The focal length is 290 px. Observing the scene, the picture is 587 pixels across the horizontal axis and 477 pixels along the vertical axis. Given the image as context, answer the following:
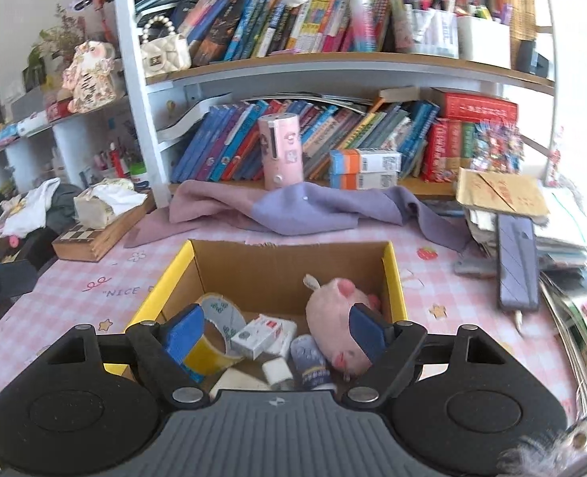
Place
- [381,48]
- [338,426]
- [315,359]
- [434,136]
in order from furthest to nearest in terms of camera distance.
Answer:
1. [434,136]
2. [381,48]
3. [315,359]
4. [338,426]

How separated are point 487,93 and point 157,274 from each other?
0.97m

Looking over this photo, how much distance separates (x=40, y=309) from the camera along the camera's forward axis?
40.3cm

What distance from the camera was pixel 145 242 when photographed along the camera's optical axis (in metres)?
0.57

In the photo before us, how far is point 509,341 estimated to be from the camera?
12.06 inches

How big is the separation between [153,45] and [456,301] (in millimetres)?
752

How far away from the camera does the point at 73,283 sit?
47.2 cm

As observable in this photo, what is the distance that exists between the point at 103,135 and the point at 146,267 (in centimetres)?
73.1

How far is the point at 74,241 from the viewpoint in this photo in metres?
0.52

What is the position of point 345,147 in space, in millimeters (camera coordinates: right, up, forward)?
(116, 200, 630)

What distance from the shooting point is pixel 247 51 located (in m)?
0.56

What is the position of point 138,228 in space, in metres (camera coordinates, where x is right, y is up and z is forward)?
(-0.364, 0.023, 0.636)

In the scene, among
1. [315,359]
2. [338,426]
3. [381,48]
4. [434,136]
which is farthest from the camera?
[434,136]

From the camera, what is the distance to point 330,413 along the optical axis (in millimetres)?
51

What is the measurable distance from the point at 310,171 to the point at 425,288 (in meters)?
0.38

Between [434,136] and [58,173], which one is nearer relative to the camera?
[434,136]

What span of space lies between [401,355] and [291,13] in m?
0.67

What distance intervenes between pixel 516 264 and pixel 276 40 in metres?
0.62

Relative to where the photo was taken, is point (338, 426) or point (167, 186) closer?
point (338, 426)

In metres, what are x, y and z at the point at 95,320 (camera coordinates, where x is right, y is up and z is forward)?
(-0.315, -0.134, 0.389)

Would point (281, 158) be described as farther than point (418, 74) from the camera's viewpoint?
No

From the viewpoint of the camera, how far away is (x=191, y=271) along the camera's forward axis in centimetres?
35.1

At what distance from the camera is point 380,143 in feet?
2.05
